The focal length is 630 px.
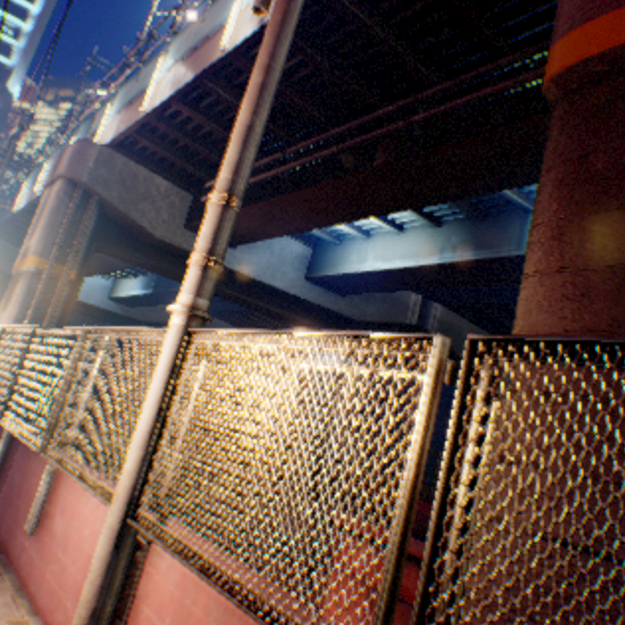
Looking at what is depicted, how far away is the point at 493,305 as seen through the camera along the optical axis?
28.5 m

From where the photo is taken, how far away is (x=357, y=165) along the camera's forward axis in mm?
14426

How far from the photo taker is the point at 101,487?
14.6ft

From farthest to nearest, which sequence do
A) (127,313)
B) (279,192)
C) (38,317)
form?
(127,313) > (38,317) > (279,192)

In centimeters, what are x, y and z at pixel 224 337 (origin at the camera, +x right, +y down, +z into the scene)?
(-50, 12, 367)

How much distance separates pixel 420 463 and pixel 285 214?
55.0 ft

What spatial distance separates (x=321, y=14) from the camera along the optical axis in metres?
12.1

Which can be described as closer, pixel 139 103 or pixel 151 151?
pixel 139 103

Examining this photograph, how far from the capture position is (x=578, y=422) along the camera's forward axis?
3.60 metres

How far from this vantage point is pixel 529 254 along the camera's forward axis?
4.32 metres

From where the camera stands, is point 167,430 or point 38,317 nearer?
point 167,430

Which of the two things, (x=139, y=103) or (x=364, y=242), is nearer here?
(x=139, y=103)

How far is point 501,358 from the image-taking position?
2.03 m

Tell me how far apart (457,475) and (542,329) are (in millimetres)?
2207

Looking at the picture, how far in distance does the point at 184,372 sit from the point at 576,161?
2913 millimetres

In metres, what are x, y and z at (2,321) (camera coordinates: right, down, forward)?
(-10.06, 0.19, 20.88)

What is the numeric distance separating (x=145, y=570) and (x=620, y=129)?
13.1 feet

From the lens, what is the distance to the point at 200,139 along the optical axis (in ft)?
62.4

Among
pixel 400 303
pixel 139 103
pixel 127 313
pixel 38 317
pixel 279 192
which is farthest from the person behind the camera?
pixel 127 313

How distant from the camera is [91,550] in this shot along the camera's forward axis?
466 cm

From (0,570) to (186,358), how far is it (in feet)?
10.9

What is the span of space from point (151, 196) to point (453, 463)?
21.2 meters

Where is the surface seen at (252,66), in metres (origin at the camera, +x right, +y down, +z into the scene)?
(-1.36, -5.66, 14.03)
